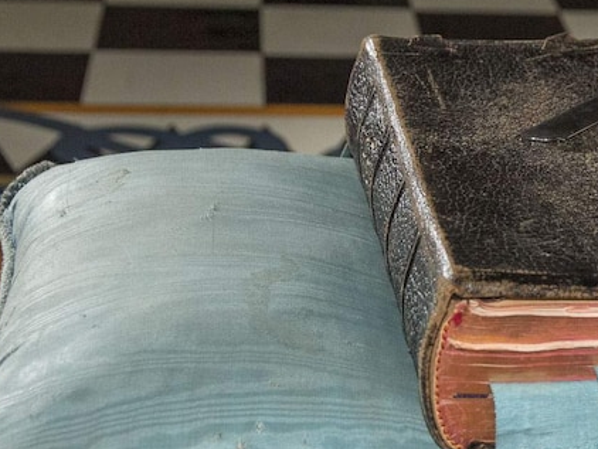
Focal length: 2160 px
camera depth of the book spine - 35.1 inches
